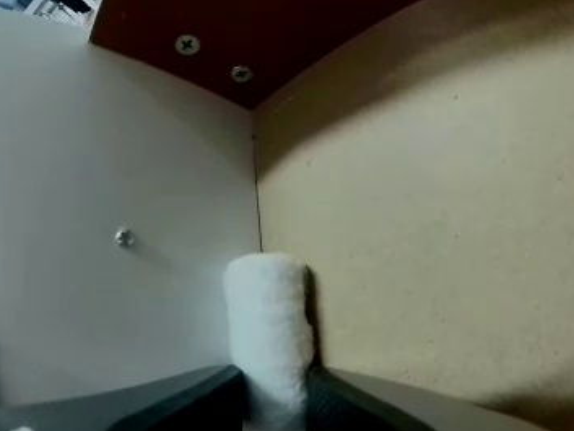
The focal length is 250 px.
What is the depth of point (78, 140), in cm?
8.8
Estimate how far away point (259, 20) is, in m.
0.099
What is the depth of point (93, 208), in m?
0.090
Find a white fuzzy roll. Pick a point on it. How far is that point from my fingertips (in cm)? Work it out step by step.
Where the fingertips would meet: at (261, 364), depth ≈ 10.7 cm
White fuzzy roll: at (265, 285), depth ≈ 10.2 cm
Forward = object depth - fingertip depth = 10.2 - 10.7 = -0.5 cm
Right of the fingertips ≈ 0.2 cm
Down from the fingertips ≈ -3.8 cm
Distance = √(forward² + right² + down²) = √((-0.5)² + 0.2² + (-3.8)²) = 3.8 cm
